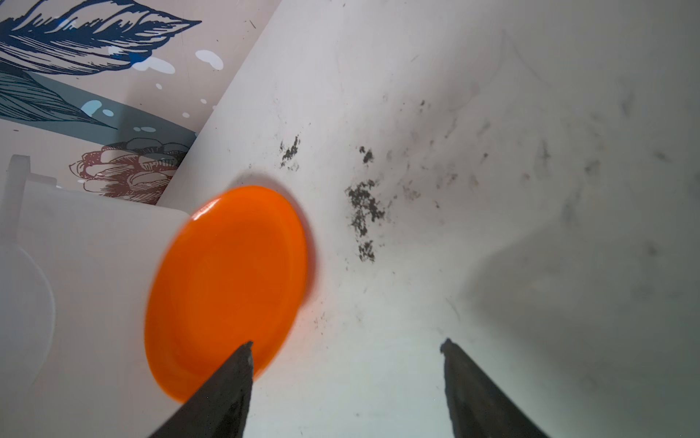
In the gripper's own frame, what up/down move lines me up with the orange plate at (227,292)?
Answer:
2.6 in down.
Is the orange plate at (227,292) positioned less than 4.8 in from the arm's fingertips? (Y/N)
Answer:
N.
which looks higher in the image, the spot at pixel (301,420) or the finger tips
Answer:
The finger tips.
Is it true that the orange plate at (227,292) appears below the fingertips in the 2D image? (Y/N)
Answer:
N.
